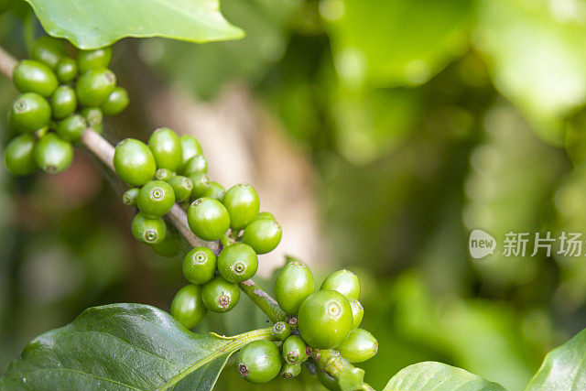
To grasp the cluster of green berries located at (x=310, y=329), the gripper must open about thirty-five millimetres.
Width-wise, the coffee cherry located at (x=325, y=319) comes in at fourteen millimetres.
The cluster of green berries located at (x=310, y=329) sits one hundred ninety-three millimetres from the camera.
